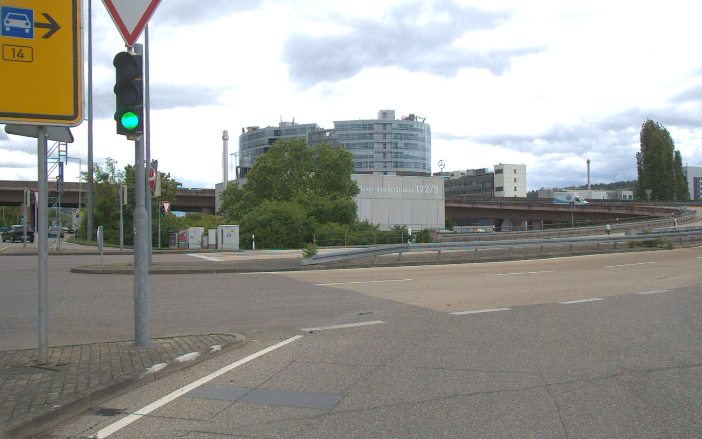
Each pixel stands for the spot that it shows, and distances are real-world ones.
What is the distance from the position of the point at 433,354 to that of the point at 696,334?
4.42 meters

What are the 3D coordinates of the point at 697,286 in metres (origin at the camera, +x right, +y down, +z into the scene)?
(8.98, 1.65, 15.48)

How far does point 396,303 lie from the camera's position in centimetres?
1203

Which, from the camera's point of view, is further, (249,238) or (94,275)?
(249,238)

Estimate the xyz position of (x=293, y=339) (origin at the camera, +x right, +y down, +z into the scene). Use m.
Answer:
(-0.80, 1.59, 8.40)

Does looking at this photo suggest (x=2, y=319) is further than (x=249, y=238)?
No

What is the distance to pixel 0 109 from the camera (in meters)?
6.09

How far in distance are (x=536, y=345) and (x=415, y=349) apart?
5.21 ft

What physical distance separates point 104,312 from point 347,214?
38985 mm

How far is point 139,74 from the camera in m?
6.96

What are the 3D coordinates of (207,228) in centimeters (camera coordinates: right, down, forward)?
(-1132, 68, 4762)

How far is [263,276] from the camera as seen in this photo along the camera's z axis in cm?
1820

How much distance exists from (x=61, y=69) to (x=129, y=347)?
316 centimetres

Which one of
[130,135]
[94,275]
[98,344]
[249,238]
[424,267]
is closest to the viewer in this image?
[130,135]

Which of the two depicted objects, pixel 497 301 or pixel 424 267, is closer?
pixel 497 301

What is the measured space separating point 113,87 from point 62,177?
29.0 m

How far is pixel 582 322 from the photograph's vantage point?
974 centimetres

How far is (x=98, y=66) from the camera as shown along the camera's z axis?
6.41 metres

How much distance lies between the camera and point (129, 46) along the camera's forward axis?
7.25m

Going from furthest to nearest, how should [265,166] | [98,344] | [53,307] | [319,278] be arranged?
1. [265,166]
2. [319,278]
3. [53,307]
4. [98,344]

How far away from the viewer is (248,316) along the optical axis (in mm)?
10532

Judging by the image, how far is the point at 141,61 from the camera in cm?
704

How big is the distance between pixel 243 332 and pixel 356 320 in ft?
6.41
